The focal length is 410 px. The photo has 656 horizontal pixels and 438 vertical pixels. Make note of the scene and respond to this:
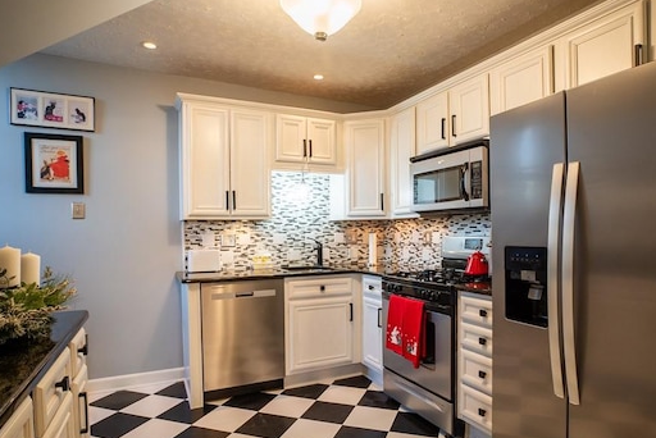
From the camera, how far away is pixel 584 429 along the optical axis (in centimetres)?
137

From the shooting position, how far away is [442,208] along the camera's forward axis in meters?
2.77

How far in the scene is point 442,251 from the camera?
318cm

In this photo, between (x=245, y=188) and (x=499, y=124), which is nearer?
(x=499, y=124)

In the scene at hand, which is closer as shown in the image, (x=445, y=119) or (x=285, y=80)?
(x=445, y=119)

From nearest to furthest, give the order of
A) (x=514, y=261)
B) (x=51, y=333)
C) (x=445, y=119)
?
(x=51, y=333) < (x=514, y=261) < (x=445, y=119)

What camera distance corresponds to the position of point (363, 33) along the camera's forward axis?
268cm

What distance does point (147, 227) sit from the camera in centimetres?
335

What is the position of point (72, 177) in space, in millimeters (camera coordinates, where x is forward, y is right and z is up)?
(3160, -1865, 299)

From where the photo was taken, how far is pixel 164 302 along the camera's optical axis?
3391 mm

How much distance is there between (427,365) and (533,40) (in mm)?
1973

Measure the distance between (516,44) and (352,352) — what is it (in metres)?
2.54

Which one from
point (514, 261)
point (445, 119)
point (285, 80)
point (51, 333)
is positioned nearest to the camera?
point (51, 333)

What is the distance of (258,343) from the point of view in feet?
10.1

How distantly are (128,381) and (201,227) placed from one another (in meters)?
1.32

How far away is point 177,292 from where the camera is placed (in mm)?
3439

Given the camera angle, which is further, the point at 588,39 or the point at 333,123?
the point at 333,123

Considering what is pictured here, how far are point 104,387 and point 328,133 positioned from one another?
2703 mm

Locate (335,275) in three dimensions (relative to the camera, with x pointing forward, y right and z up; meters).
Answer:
(3.31, 0.06, -0.47)

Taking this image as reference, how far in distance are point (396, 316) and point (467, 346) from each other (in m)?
0.59

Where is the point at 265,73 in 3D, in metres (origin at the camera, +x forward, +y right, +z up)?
(3.39, -0.49, 1.16)

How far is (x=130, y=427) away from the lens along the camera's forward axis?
2.58 metres

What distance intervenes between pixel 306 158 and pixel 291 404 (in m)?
1.96
